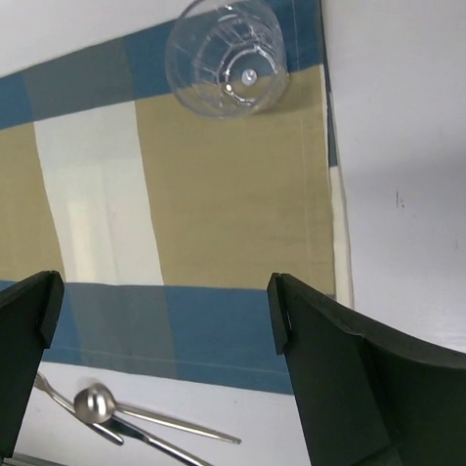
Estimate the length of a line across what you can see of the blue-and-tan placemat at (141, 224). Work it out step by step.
True span ≈ 36.8 cm
Endpoints: (130, 34), (151, 374)
Apparent span = √((151 − 130)² + (374 − 34)²) = 341 px
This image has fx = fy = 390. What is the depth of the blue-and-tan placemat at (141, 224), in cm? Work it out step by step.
Distance = focal length × true span / apparent span = 390 × 36.8 / 341 = 42.1 cm
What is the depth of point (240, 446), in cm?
41.6
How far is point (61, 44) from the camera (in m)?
0.409
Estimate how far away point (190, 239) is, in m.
0.393
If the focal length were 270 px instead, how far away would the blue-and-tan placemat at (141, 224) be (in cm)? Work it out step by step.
Distance = focal length × true span / apparent span = 270 × 36.8 / 341 = 29.1 cm
